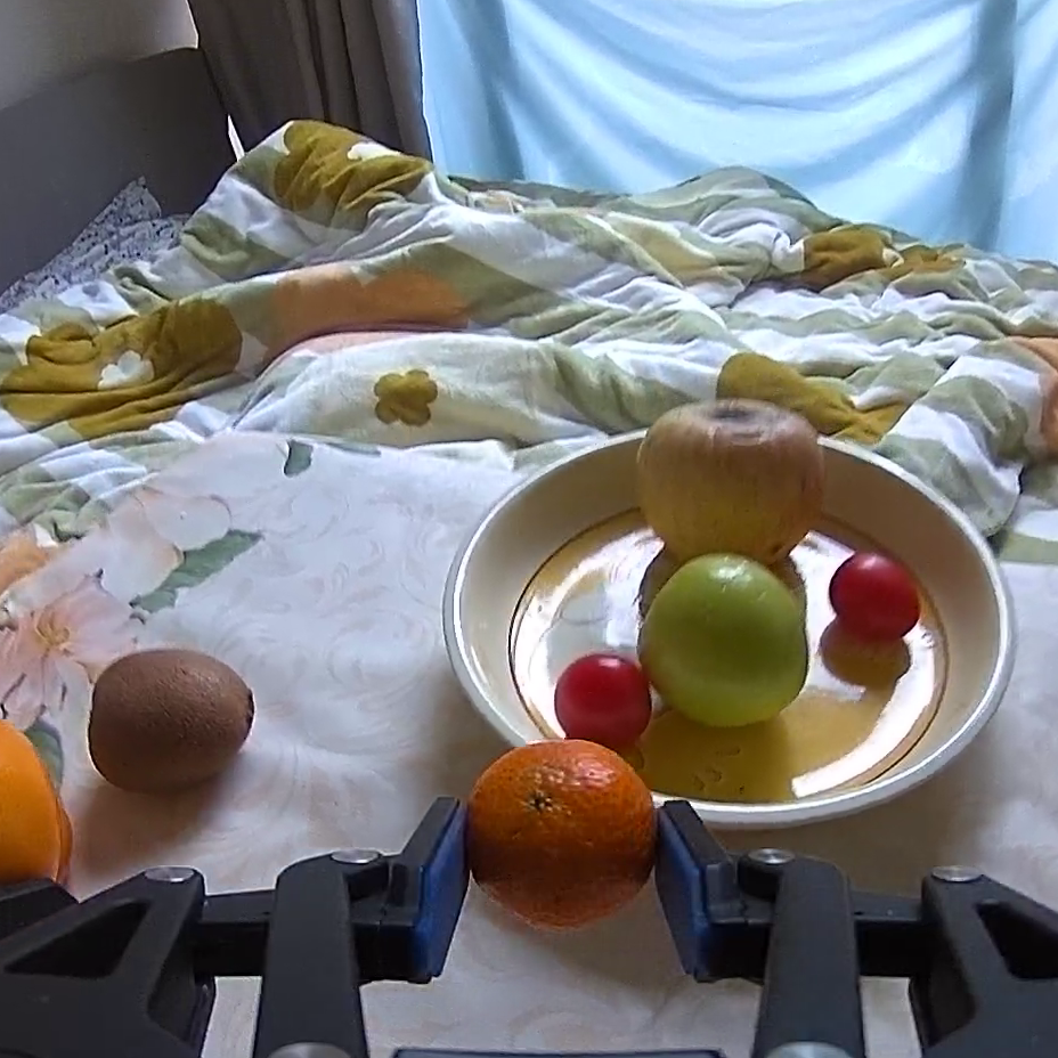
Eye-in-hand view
[INFO] 3D distance between the cream oval bowl @ [870, 495] and the green fruit @ [724, 650]: 129 mm
[INFO] width across the green fruit @ [724, 650]: 50 mm
[INFO] farther from lens, the cream oval bowl @ [870, 495] or the green fruit @ [724, 650]: the cream oval bowl
